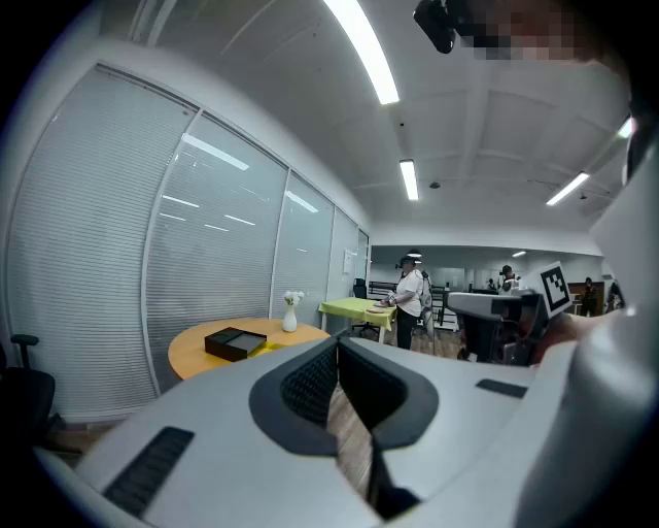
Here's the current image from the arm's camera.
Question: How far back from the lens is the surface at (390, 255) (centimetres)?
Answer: It's about 520 cm away.

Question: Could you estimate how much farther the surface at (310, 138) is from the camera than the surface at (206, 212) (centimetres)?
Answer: Around 93 cm deeper.

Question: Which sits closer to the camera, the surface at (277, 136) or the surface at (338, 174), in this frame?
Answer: The surface at (277, 136) sits closer.

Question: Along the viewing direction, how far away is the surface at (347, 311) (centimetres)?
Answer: The depth is 203 cm.

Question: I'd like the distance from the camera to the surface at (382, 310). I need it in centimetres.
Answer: 199 cm.

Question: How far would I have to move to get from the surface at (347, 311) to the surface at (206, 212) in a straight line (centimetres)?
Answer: They're about 189 cm apart.

